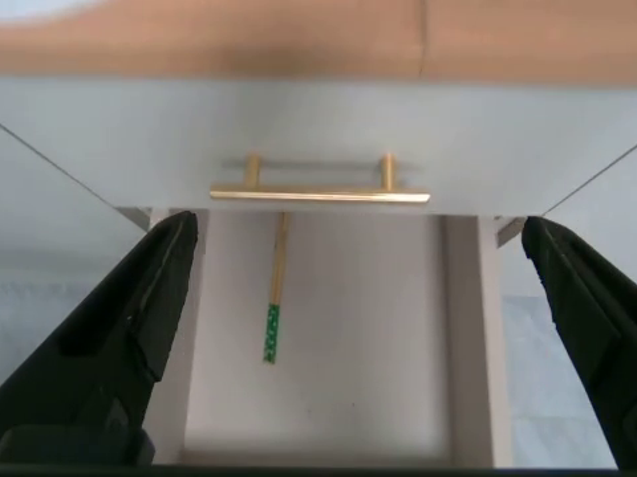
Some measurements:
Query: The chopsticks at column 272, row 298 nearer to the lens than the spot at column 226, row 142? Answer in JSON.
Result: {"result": false}
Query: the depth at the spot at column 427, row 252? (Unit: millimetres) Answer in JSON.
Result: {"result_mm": 591}
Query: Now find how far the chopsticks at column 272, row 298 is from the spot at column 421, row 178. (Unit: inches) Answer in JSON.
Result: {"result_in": 11}
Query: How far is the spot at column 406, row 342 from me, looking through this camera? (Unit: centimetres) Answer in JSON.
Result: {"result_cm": 56}
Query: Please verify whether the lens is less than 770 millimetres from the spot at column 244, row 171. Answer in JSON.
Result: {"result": true}
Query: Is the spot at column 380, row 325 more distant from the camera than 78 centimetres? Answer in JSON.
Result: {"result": false}
